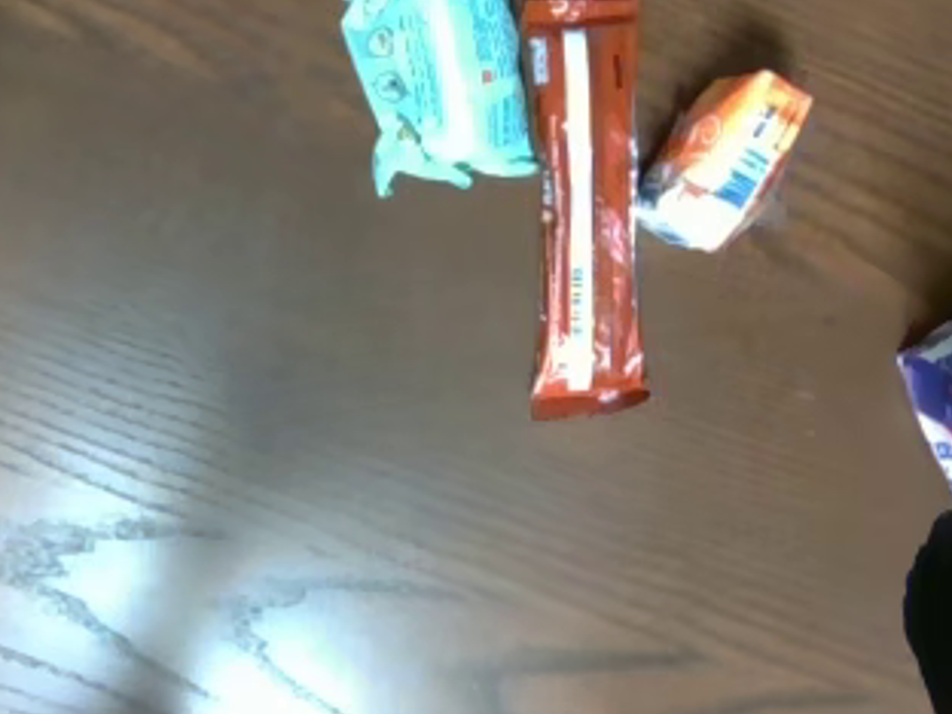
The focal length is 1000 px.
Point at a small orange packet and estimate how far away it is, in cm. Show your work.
Pixel: (730, 163)
Opposite edges: (671, 243), (774, 73)
Apparent size = √((774 − 671)² + (243 − 73)²) = 199 px
Actual size ≈ 7.8 cm
Distance = focal length × actual size ÷ apparent size = 1000 × 7.8 ÷ 199 = 39.2 cm
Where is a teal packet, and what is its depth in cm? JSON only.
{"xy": [440, 50], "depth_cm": 38.8}
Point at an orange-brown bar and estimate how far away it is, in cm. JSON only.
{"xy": [584, 199], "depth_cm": 41.5}
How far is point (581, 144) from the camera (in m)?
0.412
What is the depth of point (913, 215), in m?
0.454
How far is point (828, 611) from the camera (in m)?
0.459
